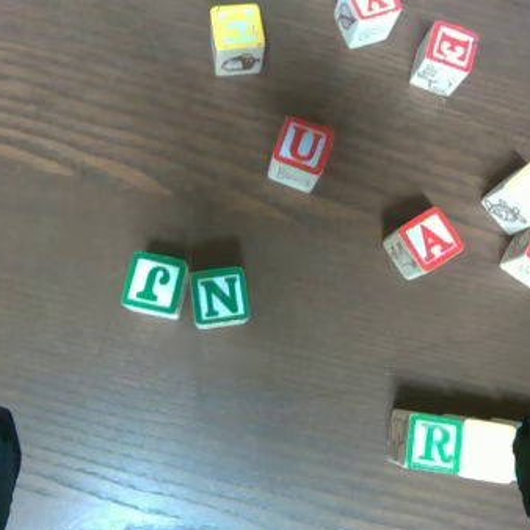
Is the green-faced cube seen at (156, 275)'s center x pixel coordinate less than the green-edged cube seen at (424, 436)'s?
yes
Would choosing the yellow-topped cube seen at (235, 30) be an error if the request was for whichever of the yellow-topped cube seen at (235, 30) and the green-edged cube seen at (424, 436) is further right in the image?
yes
Which way should the gripper move sideways to back away from the green-faced cube seen at (156, 275), left or right, from the camera's view?
right
Working up from the photo's lower edge, would the yellow-topped cube seen at (235, 30) be met sooner than the green-edged cube seen at (424, 436)?
no
